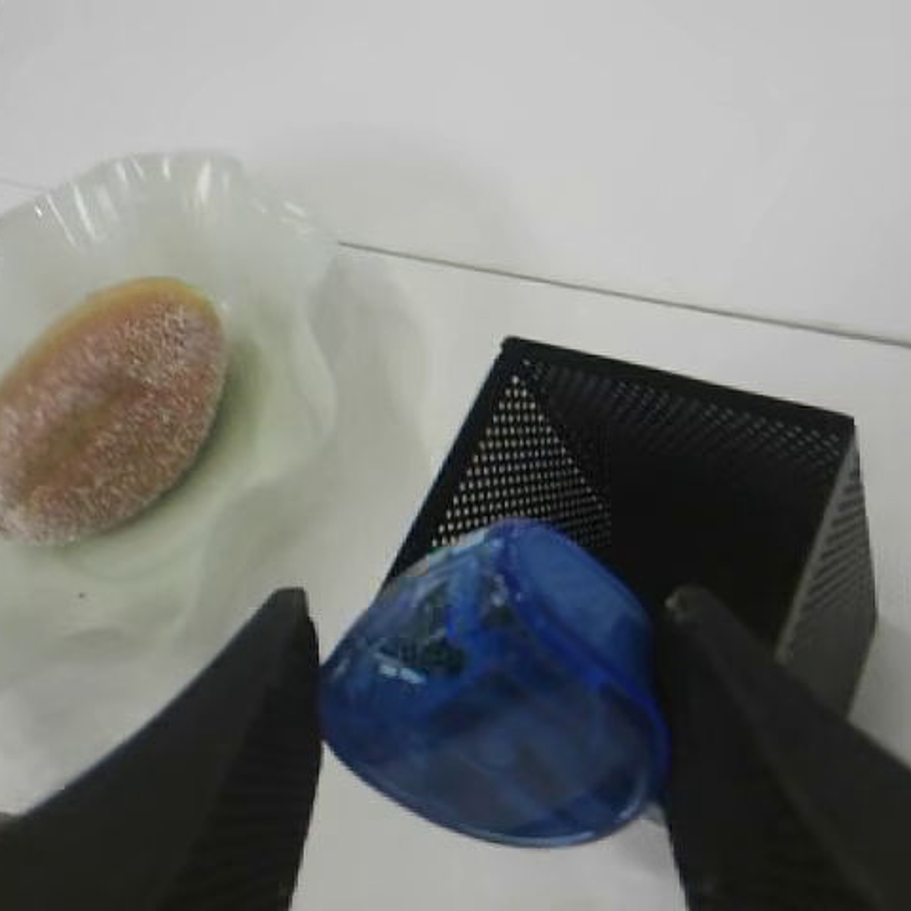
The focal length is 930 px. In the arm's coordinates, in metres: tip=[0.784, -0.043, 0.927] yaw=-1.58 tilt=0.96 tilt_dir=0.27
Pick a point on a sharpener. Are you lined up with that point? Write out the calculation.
Sharpener: at (500, 686)
Going straight down, the gripper lands at: (484, 614)
Offset right in the image ~ 0.006 m
Offset up in the image ~ -0.012 m
Image right, in the arm's axes = (cos(yaw), sin(yaw)) = (cos(-1.58), sin(-1.58)) = (-0.009, -1.000)
Image up, in the arm's axes = (-sin(yaw), cos(yaw)) = (1.000, -0.009)
Move = offset right * image right + offset up * image up = 0.006 * (-0.009, -1.000) + (-0.012) * (1.000, -0.009) = (-0.012, -0.006) m
Target = tip + move = (0.784, -0.043) + (-0.012, -0.006) = (0.772, -0.049) m
Length of the move = sqrt((-0.012)**2 + (-0.006)**2) = 0.013 m
Lined up (within 0.02 m)? 0.013 < 0.02, so yes
